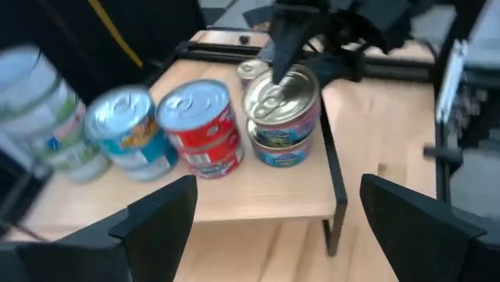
**If only the right half of the picture were kept, would the blue-labelled tin at x=122, y=128 be cropped out?
[A] no
[B] yes**
B

**Would the centre of the photo get closer to the blue-labelled tin at x=122, y=128 if the blue-labelled tin at x=122, y=128 were nudged slightly leftward?
[A] yes
[B] no**
B

